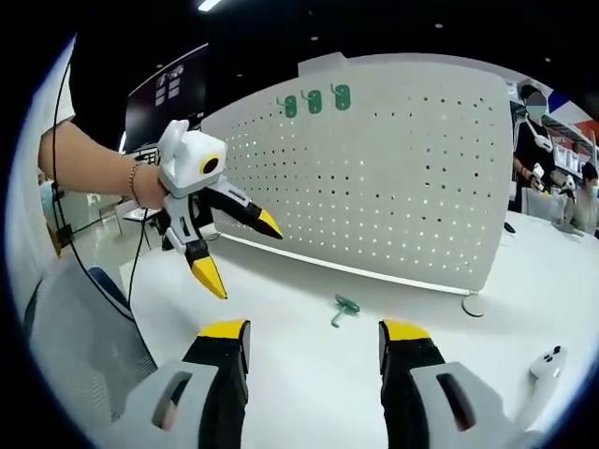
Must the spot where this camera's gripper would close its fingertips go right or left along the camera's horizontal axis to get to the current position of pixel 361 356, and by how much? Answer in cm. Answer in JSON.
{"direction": "right", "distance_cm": 5.1}

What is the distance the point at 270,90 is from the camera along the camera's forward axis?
31.9 centimetres

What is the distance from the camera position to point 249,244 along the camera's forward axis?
1.720ft

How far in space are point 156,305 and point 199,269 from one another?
238mm

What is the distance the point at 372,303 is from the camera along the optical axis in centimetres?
29.0

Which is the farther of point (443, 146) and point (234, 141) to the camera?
point (234, 141)

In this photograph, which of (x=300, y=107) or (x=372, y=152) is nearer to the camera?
(x=372, y=152)

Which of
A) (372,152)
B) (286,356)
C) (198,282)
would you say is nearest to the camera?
(286,356)

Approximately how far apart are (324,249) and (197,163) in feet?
0.93

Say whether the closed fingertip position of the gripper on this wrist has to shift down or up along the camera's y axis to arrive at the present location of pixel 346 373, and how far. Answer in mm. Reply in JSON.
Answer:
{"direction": "down", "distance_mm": 109}

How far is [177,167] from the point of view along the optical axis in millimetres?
169

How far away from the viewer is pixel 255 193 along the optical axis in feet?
1.44

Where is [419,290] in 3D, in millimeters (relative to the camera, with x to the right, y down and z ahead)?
(191, 107, 300)

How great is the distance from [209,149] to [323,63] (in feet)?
10.52

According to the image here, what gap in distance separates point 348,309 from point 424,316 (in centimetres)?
12.1

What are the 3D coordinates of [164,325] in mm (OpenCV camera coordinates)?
(-247, 160, 236)

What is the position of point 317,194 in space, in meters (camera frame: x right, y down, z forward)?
(0.012, -0.065, 0.355)

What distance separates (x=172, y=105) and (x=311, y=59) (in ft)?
9.26

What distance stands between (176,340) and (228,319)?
0.319ft

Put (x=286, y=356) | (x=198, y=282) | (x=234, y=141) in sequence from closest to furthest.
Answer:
(x=286, y=356)
(x=198, y=282)
(x=234, y=141)

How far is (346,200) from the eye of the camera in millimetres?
330

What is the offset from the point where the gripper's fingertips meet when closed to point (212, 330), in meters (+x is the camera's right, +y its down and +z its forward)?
(-0.059, -0.006, -0.049)

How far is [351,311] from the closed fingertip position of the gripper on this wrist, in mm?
172

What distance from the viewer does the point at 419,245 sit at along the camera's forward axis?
28.8 centimetres

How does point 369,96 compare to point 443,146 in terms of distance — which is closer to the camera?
point 443,146

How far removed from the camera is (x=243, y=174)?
44.0cm

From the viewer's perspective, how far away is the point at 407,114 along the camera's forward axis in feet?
0.74
